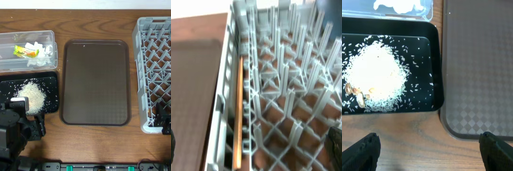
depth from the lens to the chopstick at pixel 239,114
28.9 cm
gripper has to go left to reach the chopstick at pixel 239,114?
Yep
